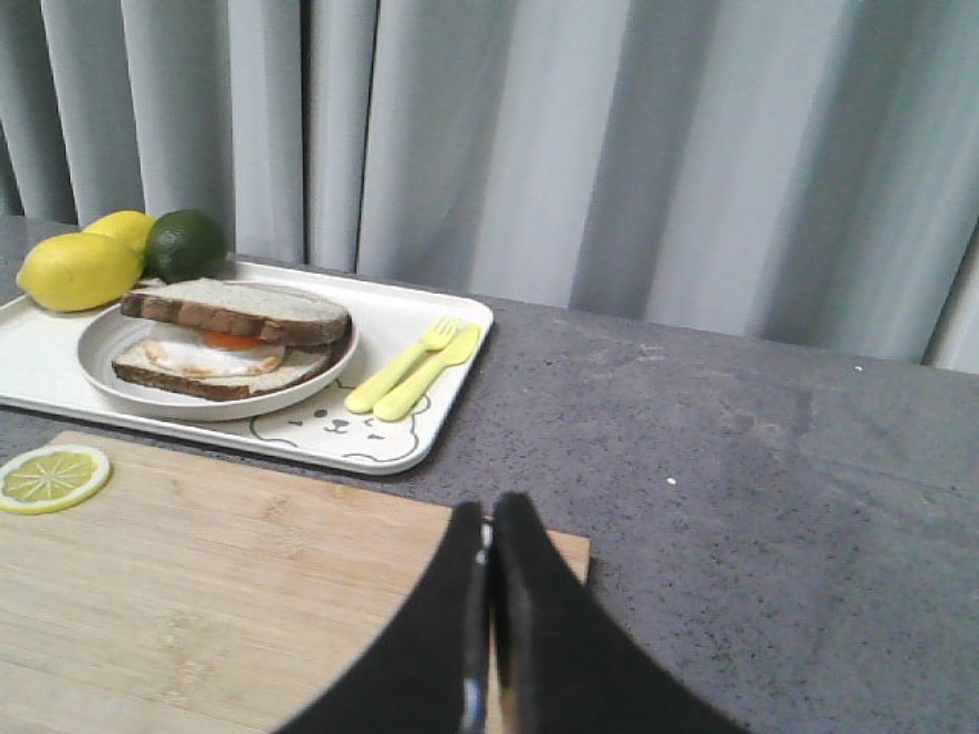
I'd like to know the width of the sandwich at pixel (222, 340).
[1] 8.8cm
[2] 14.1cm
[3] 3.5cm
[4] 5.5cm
2
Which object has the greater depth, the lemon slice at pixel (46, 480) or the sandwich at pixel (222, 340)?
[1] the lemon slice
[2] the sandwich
2
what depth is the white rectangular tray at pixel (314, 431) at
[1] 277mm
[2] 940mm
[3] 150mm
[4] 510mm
4
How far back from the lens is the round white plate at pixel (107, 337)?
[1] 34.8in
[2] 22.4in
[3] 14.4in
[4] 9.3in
2
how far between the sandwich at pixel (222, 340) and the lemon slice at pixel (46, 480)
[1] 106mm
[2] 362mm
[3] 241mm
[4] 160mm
4
